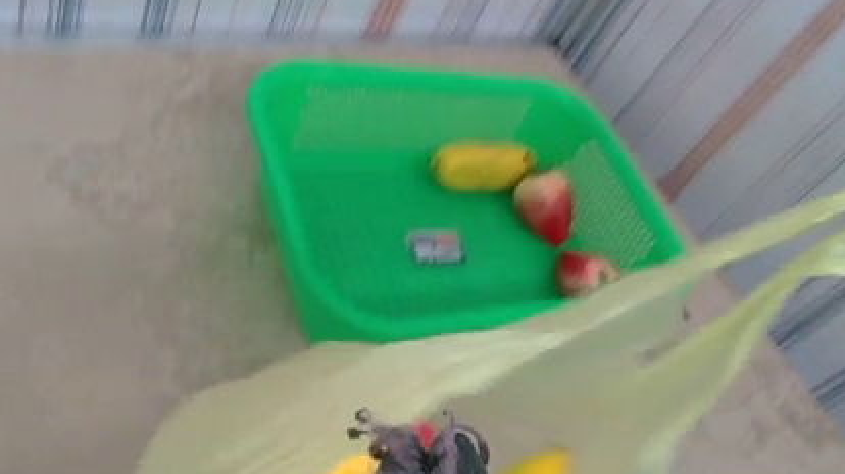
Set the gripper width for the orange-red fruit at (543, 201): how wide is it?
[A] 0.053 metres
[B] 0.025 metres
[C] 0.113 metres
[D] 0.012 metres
[A] 0.053 metres

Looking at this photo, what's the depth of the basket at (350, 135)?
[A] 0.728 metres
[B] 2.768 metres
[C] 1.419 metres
[A] 0.728 metres

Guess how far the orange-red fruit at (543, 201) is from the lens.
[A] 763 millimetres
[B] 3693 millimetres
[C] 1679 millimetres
[A] 763 millimetres

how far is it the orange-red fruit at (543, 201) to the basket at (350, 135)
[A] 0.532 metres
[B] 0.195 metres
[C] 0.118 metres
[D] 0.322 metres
[B] 0.195 metres

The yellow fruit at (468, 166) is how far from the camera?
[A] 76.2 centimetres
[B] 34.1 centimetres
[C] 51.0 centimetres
[A] 76.2 centimetres

